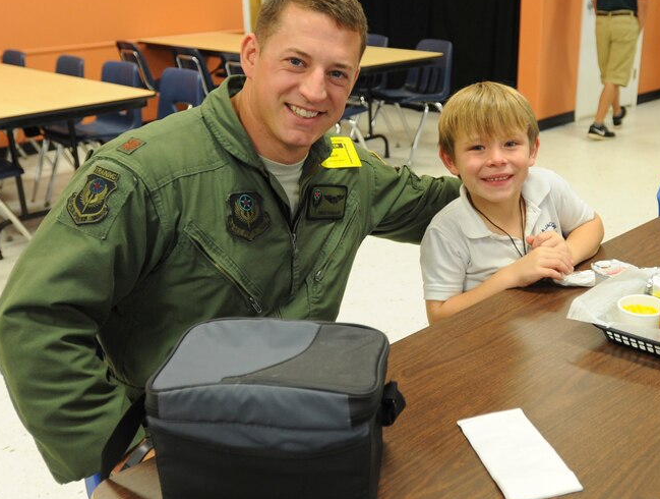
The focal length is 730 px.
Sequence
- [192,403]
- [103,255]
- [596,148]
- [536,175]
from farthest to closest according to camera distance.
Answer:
1. [596,148]
2. [536,175]
3. [103,255]
4. [192,403]

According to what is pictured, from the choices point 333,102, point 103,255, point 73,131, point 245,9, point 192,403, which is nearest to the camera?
point 192,403

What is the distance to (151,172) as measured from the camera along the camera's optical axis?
1.22 m

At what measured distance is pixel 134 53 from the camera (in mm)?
5888

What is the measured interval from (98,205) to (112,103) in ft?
9.27

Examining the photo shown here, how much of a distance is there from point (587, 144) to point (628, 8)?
109 centimetres

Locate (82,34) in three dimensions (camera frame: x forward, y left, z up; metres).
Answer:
(6.30, 2.16, 1.88)

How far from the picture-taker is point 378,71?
4888mm

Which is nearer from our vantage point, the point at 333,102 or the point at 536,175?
the point at 333,102

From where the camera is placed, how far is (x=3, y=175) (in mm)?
3519

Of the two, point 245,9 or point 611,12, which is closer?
point 611,12

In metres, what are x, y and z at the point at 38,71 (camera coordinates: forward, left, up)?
(4.75, 1.93, 1.17)

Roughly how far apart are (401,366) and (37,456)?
4.90ft

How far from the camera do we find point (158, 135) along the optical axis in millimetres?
1286

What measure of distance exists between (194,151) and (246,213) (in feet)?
0.47

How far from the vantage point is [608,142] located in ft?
19.4

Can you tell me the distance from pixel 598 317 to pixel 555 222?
0.52 metres

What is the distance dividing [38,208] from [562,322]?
156 inches

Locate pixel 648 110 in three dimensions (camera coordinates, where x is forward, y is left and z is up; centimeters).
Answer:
(718, -308, 134)

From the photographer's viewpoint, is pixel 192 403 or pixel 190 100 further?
pixel 190 100

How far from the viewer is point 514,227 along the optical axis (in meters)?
1.68

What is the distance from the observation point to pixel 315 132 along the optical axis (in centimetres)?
134

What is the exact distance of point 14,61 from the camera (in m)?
5.46
